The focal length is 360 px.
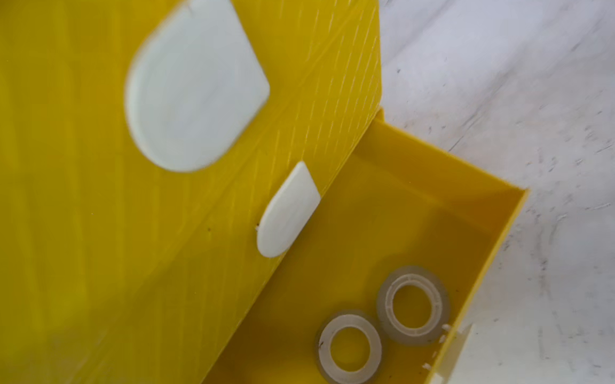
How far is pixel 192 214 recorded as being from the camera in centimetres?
11.8

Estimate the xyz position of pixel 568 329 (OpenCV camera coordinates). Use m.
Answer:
(0.166, 0.082, 0.207)

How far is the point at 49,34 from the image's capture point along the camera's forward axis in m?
0.068

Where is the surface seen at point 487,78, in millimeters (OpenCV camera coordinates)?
(155, -91, 299)

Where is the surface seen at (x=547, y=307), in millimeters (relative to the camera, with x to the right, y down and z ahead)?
(157, 71, 215)

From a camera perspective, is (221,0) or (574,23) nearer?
(221,0)

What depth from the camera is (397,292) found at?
0.747ft

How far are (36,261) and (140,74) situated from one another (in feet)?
0.144

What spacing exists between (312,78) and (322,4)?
25 mm

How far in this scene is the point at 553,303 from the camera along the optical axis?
0.215 metres

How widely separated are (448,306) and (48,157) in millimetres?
208

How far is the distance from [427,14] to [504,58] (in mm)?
86

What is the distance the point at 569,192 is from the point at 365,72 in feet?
0.598

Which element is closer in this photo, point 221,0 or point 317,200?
point 221,0

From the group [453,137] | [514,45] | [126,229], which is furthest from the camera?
[514,45]

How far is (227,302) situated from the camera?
0.160 m

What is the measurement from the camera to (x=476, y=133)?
28.0 centimetres

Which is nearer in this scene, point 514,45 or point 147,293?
point 147,293

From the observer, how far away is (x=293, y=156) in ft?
0.507

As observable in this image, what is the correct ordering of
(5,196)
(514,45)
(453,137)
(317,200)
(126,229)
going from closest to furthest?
1. (5,196)
2. (126,229)
3. (317,200)
4. (453,137)
5. (514,45)

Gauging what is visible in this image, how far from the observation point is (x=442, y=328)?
21.0 cm

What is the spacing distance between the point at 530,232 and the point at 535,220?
1.0 cm

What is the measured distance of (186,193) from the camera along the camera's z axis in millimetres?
111
